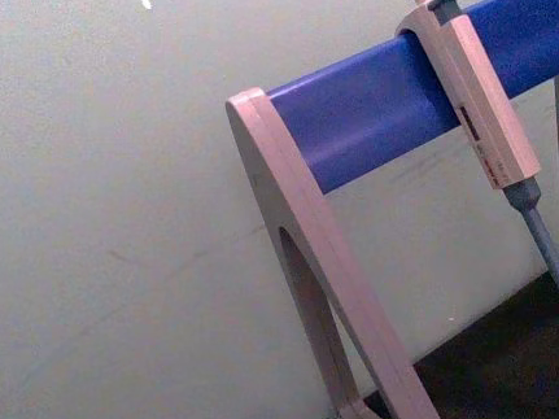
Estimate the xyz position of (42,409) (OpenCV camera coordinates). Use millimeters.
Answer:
(-157, 132, 342)

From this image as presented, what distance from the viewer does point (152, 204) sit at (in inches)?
13.79

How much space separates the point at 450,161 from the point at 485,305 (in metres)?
0.13

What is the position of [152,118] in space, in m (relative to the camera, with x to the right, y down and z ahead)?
(-0.084, -0.060, 0.345)

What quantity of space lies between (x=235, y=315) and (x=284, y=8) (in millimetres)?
223

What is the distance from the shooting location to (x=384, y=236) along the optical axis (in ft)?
1.31

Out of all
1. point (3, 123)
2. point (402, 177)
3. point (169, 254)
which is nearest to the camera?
point (3, 123)

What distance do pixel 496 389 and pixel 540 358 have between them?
0.115ft

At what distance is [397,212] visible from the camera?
40.2 cm

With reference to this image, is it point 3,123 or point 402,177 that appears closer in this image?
point 3,123

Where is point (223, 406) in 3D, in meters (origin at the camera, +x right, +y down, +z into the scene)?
(-0.041, 0.145, 0.377)

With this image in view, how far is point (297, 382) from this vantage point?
1.282 feet

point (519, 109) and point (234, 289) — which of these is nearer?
point (234, 289)

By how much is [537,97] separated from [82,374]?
421 millimetres

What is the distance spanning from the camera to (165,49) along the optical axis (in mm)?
343

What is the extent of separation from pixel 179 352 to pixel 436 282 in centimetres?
21.0

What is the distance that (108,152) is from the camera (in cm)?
33.9

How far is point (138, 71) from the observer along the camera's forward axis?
1.114ft

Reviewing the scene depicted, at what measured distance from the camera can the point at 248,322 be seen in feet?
1.24

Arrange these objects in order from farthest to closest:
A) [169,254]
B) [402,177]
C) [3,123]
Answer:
1. [402,177]
2. [169,254]
3. [3,123]

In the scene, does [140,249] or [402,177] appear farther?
[402,177]

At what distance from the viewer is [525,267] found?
17.30 inches

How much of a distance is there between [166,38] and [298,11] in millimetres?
96
